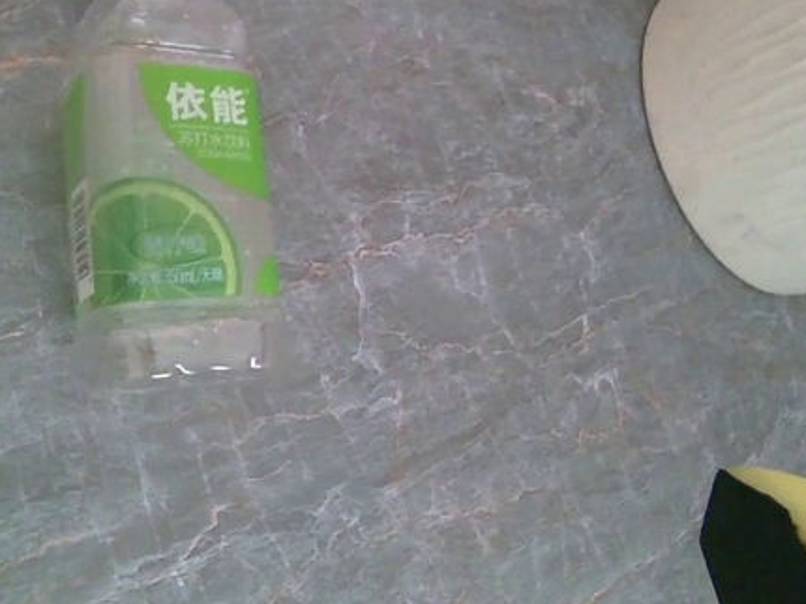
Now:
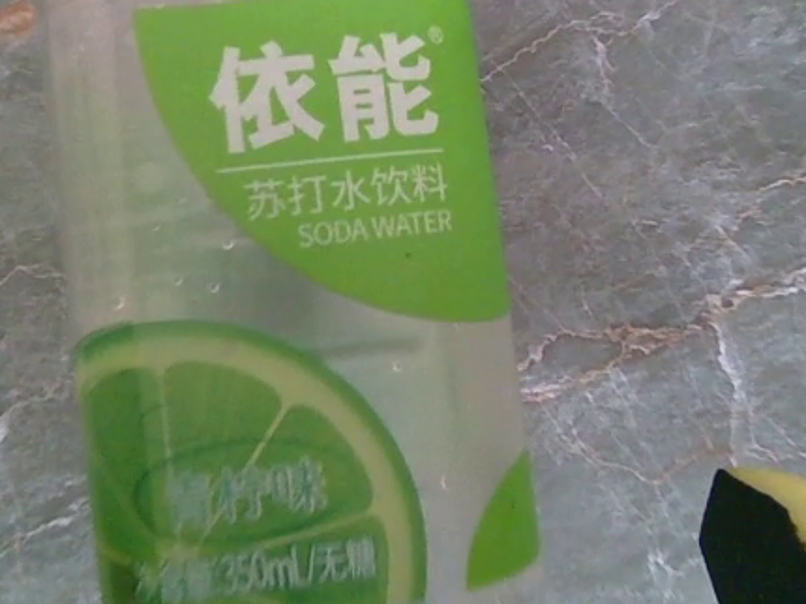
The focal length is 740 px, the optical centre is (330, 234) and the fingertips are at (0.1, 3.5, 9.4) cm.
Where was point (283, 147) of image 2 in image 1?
[192, 120]
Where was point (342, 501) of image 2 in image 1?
[211, 251]
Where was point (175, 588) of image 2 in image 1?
[145, 280]
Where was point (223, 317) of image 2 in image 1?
[169, 178]
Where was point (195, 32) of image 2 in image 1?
[160, 74]
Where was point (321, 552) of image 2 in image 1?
[202, 270]
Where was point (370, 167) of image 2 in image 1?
[223, 133]
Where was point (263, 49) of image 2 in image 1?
[186, 84]
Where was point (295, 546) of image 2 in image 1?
[192, 267]
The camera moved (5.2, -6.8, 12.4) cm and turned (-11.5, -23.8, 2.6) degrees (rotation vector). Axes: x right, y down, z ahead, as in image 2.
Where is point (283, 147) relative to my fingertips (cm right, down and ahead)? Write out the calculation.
Match in image 1: (192, 120)
Lens distortion: small
Corrected for the turn = (192, 120) rotated by (11.5, 23.8, -2.6) degrees = (497, -43)
Parallax in x = 497 - 283 = 214 px
Pixels from centre = 497 - 330 = 167 px
Depth = (focal length * move right - pixels from centre * move ahead) / parallax = (740 * 5.2 - 167 * 12.4) / 214 = (3848 - 2070.8) / 214 = 1777.2 / 214 = 8.3 cm
Right of the camera = (x - centre x) * depth / focal length = (283 - 330) * 8.3 / 740 = -0.5 cm
Down from the camera = (y - centre y) * depth / focal length = (147 - 234) * 8.3 / 740 = -1.0 cm
From the fingertips = (right, down, depth) - fingertips = (-0.5, -1.0, 8.3) - (0.1, 3.5, 9.4) = (-0.6, -4.5, -1.1) cm
Would closing now pinch that exact spot? no
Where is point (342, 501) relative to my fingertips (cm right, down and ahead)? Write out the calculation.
Match in image 1: (211, 251)
Lens distortion: small
Corrected for the turn = (211, 251) rotated by (11.5, 23.8, -2.6) degrees = (523, 96)
Parallax in y = 96 - 501 = -405 px
Pixels from centre = 96 - 234 = -138 px
Depth = (focal length * move down - pixels from centre * move ahead) / parallax = (740 * (-6.8) - (-138) * 12.4) / (-405) = (-5032 - (-1711.2)) / (-405) = -3320.8 / (-405) = 8.2 cm
Right of the camera = (x - centre x) * depth / focal length = (342 - 330) * 8.2 / 740 = 0.1 cm
Down from the camera = (y - centre y) * depth / focal length = (501 - 234) * 8.2 / 740 = 3.0 cm
From the fingertips = (right, down, depth) - fingertips = (0.1, 3.0, 8.2) - (0.1, 3.5, 9.4) = (0.0, -0.5, -1.2) cm
Would closing now pinch that exact spot? yes
